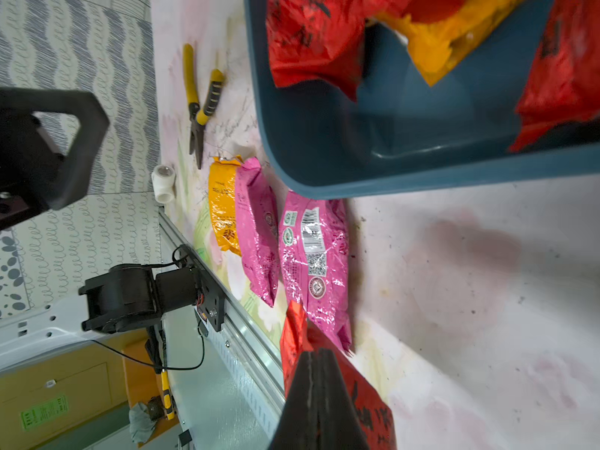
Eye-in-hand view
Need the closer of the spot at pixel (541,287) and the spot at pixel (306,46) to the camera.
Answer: spot at pixel (541,287)
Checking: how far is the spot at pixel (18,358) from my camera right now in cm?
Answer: 33.6
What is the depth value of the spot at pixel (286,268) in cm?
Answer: 20.9
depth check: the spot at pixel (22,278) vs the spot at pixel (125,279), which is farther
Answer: spot at pixel (22,278)
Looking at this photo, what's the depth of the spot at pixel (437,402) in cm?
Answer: 15.3
